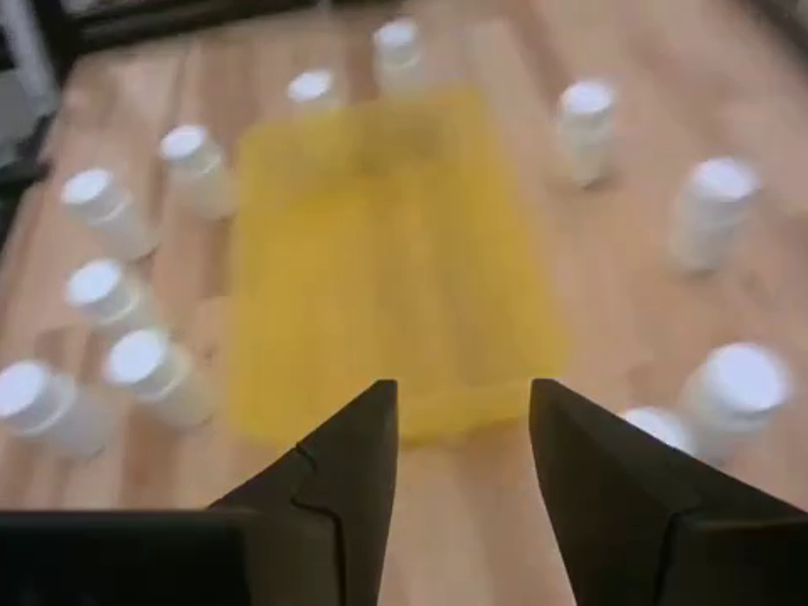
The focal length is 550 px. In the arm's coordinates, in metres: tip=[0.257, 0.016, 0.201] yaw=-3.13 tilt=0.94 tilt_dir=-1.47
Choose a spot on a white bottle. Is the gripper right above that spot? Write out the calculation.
White bottle: at (98, 201)
Going straight down, the gripper lands at: (485, 566)
Gap right in the picture ≈ -0.264 m
Gap up in the picture ≈ 0.239 m
Picture right, in the arm's axes = (cos(yaw), sin(yaw)) = (cos(-3.13), sin(-3.13)) = (-1.000, -0.012)
Picture up, in the arm's axes = (-sin(yaw), cos(yaw)) = (0.012, -1.000)
Move = gap right × picture right + gap up × picture up = -0.264 × (-1.000, -0.012) + 0.239 × (0.012, -1.000) = (0.267, -0.236) m
Target = tip + move = (0.257, 0.016) + (0.267, -0.236) = (0.524, -0.220) m
Distance to move = √(0.267² + (-0.236)²) = 0.356 m
Lined up (within 0.02 m)? 0.356 ≥ 0.02, so no
